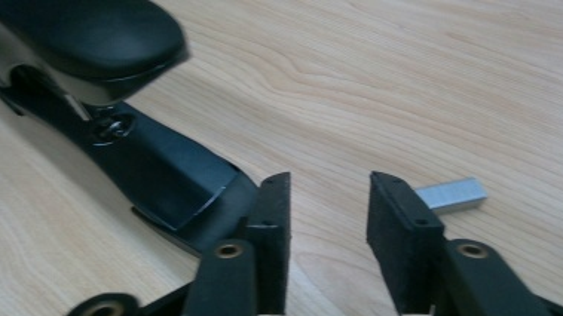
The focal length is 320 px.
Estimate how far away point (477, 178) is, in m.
0.18
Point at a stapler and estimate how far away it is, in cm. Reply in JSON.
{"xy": [167, 169], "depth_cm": 17.0}
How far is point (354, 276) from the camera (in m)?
0.15
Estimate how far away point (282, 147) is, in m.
0.20
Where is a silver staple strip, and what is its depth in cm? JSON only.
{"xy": [452, 195], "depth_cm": 15.9}
